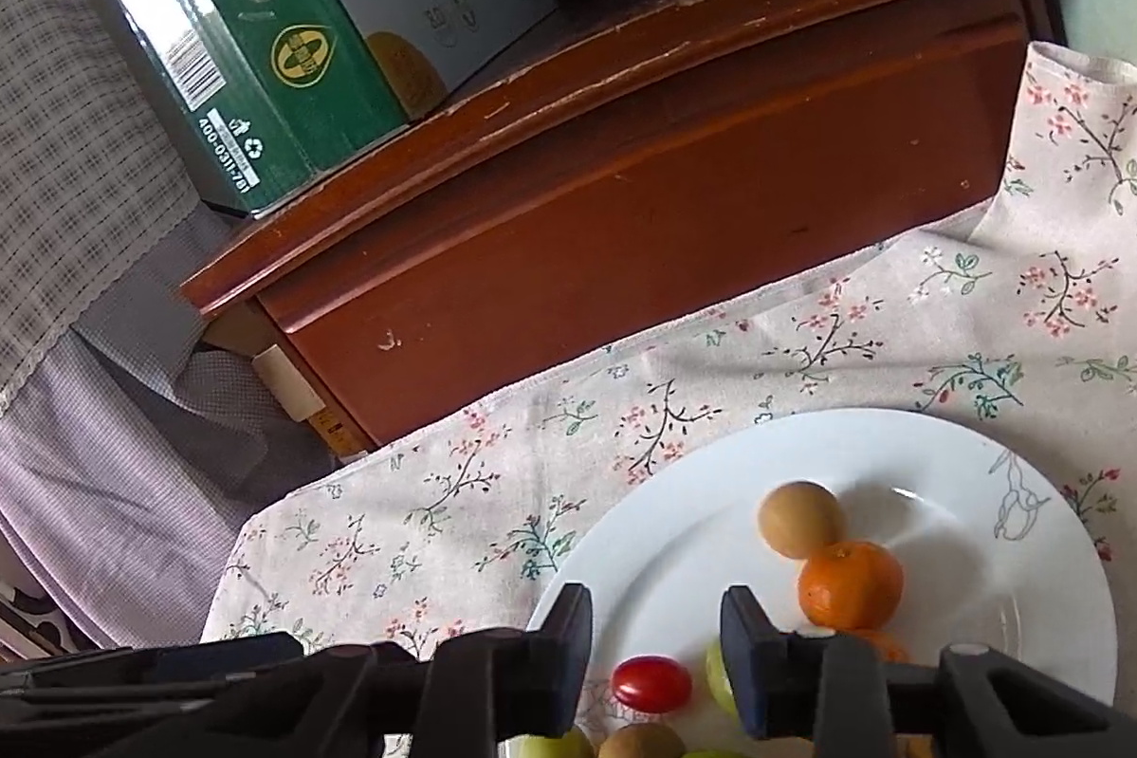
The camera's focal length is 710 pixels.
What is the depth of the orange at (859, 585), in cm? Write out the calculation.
Actual span ≈ 3.3 cm
Edge pixels: (797, 585), (903, 585)
Span in the image = 903 − 797 = 106 px
Distance = focal length × actual span / span in the image = 710 × 3.3 / 106 = 22.1 cm
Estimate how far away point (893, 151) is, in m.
0.305
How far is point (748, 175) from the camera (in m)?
0.316
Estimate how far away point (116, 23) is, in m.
0.511
